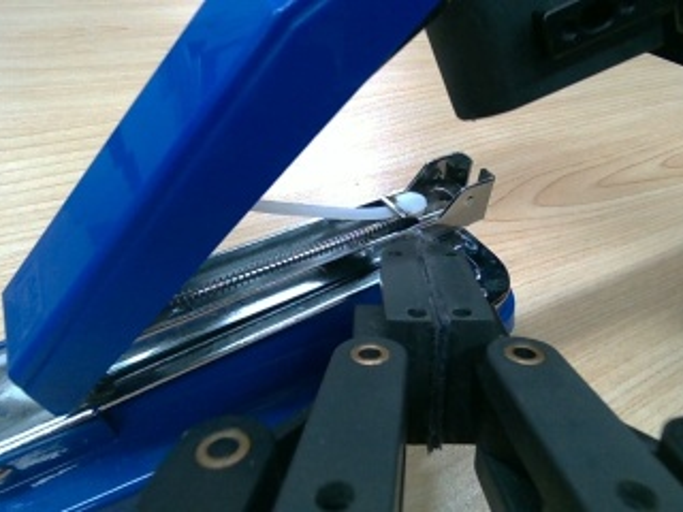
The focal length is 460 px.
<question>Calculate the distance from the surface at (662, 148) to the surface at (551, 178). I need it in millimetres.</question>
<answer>83 mm</answer>
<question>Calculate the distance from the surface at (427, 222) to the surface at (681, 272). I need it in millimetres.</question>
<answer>112 mm</answer>
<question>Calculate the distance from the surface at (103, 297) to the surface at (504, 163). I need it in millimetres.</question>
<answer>181 mm</answer>
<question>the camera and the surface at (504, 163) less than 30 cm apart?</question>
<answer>Yep</answer>
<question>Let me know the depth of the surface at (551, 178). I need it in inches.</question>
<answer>7.9 in</answer>
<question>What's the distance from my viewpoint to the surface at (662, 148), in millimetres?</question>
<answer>230 mm</answer>
